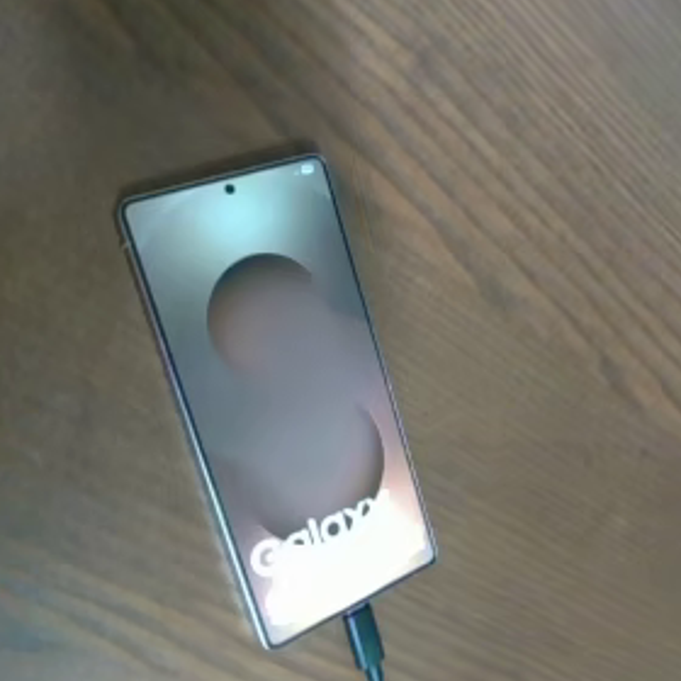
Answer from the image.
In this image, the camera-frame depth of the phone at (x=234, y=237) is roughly 266 mm.
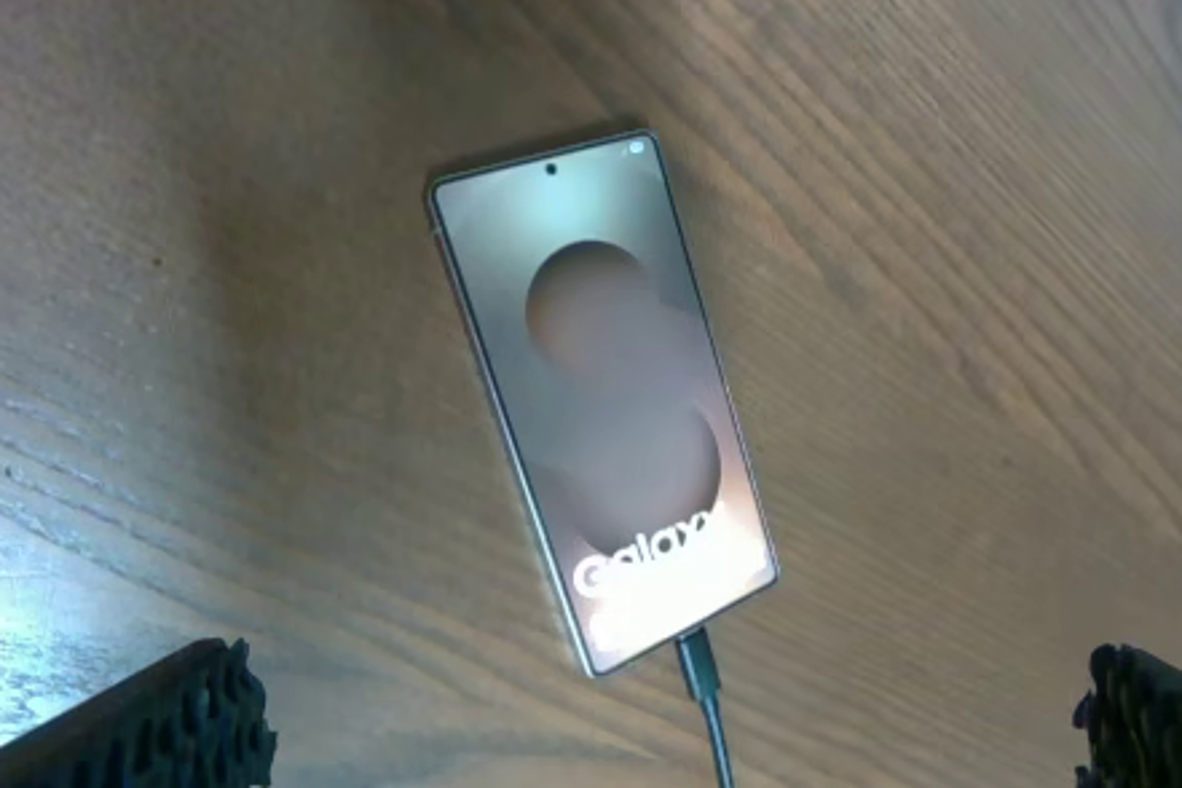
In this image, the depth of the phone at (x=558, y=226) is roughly 266 mm.
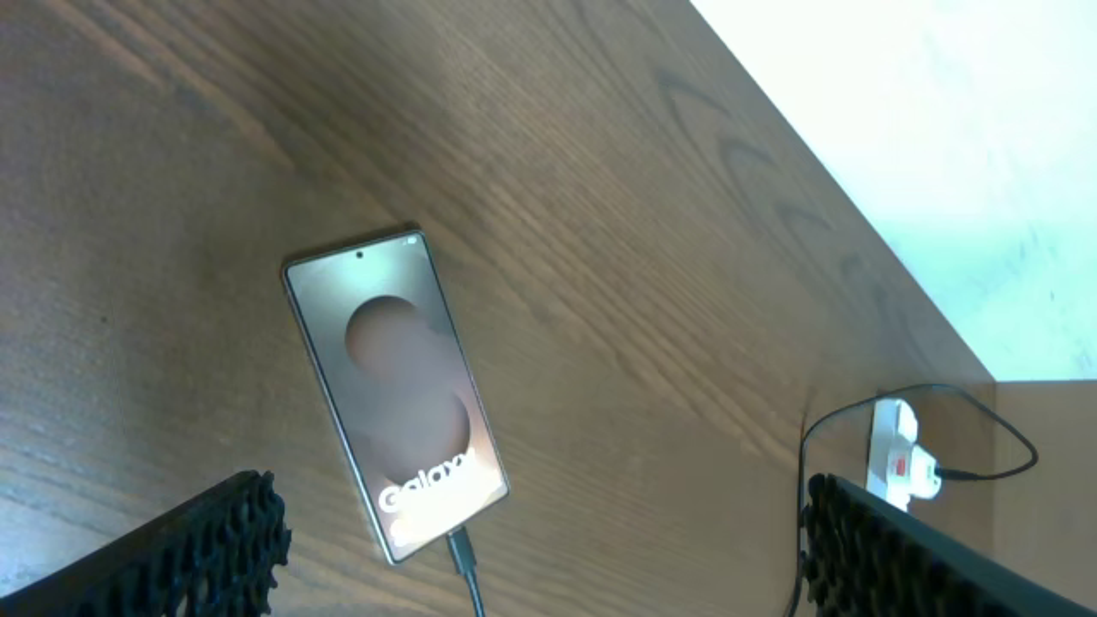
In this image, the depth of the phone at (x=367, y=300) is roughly 287 mm.
